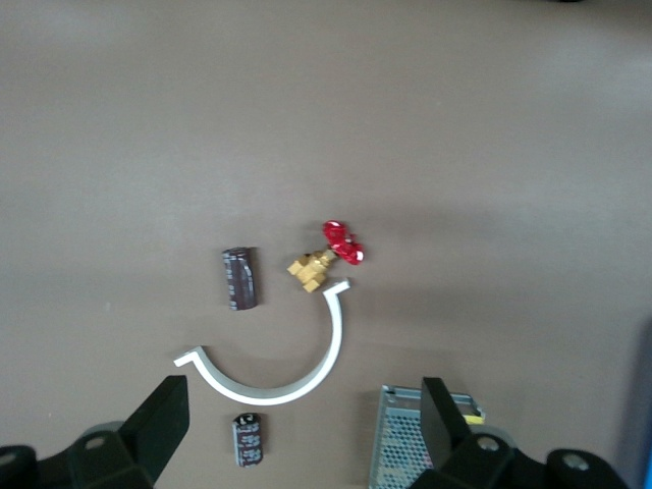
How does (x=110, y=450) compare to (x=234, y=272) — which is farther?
(x=234, y=272)

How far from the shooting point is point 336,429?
1.441ft

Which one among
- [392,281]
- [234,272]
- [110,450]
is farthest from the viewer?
[392,281]

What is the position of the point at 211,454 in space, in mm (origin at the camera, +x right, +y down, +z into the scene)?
(-133, 233, 443)

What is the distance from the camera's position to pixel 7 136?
1.343 feet

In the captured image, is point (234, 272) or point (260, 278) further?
point (260, 278)

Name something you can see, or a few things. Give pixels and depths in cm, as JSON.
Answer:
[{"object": "dark electrolytic capacitor", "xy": [239, 278], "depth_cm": 39.9}]

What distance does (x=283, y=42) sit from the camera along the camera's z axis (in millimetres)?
400

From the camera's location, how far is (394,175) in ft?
1.35

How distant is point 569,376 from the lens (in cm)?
43.3

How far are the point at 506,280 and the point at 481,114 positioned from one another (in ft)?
0.58

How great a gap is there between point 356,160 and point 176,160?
187mm

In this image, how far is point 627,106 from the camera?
405 millimetres

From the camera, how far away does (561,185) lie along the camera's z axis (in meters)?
0.41

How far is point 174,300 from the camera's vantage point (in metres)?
0.43

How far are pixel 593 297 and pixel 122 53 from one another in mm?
559

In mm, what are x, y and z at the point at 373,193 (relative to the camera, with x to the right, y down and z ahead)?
(46, -58, 414)

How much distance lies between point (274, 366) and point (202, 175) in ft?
0.72
